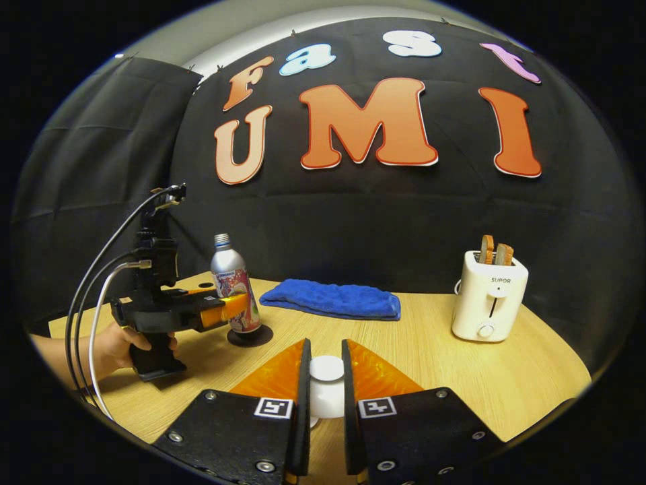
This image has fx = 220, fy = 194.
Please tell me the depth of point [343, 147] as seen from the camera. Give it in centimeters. 58.4 cm
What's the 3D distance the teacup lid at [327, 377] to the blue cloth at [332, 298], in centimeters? 46.8 cm
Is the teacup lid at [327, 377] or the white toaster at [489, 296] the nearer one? the teacup lid
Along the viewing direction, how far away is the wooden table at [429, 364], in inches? 11.2 in
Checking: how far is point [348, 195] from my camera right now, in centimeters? 60.8 cm
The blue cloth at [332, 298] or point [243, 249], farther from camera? point [243, 249]
